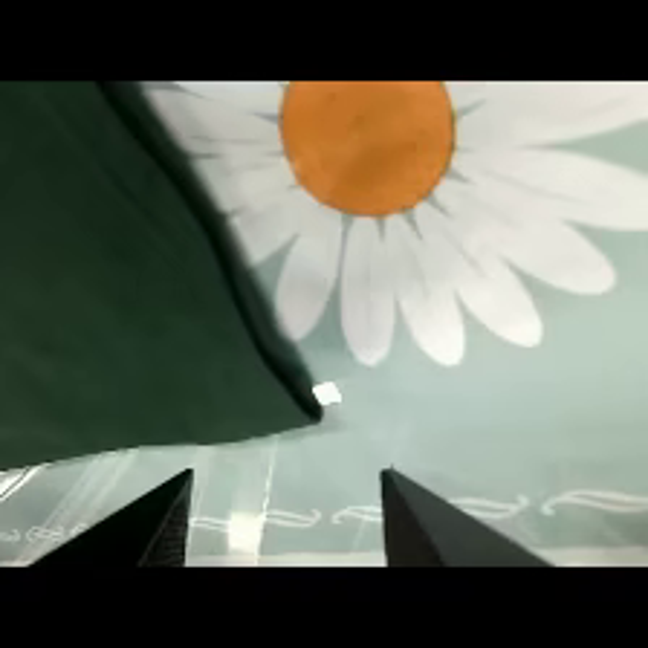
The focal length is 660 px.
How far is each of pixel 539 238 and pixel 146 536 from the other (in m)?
0.111

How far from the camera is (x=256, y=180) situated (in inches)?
6.54

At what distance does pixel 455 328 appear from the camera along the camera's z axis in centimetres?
17.3

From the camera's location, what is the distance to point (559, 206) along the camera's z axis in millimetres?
145

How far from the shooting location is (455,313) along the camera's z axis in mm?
170

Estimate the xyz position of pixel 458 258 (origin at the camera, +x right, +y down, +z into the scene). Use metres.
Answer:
(0.043, -0.024, 0.160)

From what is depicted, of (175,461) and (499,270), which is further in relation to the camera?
(175,461)

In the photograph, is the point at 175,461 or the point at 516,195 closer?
the point at 516,195

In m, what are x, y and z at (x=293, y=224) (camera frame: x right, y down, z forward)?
(0.003, -0.035, 0.171)

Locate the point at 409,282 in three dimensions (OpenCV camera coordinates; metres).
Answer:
(0.033, -0.020, 0.169)

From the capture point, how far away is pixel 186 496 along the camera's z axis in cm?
18.3

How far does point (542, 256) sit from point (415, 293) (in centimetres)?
3.2

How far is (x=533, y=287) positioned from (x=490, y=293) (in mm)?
10

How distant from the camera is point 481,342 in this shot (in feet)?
0.571

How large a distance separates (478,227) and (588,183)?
2.4 cm

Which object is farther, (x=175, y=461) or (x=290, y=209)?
(x=175, y=461)

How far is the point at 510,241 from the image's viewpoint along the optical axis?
0.504 feet

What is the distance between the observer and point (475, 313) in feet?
0.554

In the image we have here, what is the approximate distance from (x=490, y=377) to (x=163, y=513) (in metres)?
0.094

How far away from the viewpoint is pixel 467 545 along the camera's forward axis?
14.2 cm

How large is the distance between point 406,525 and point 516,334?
0.056 m
